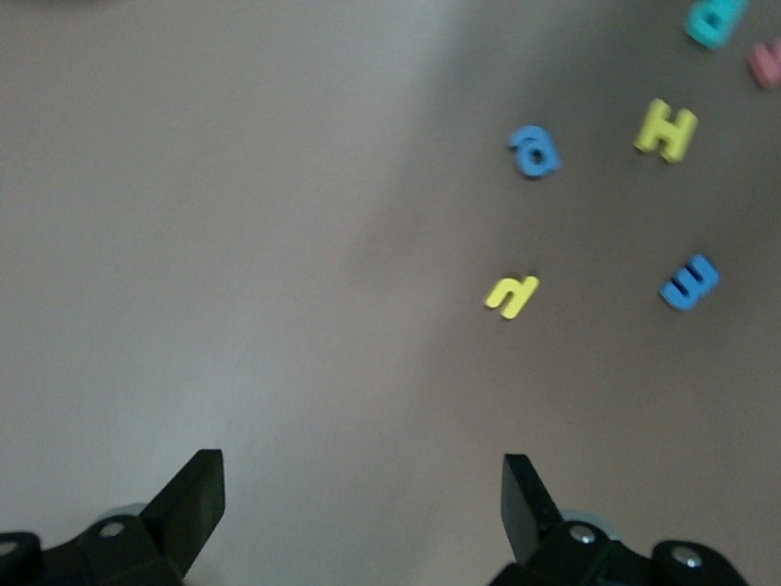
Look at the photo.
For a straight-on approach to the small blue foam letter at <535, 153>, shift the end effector 10.5 cm right and 14.6 cm up.
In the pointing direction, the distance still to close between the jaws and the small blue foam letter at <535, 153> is 16.9 cm.
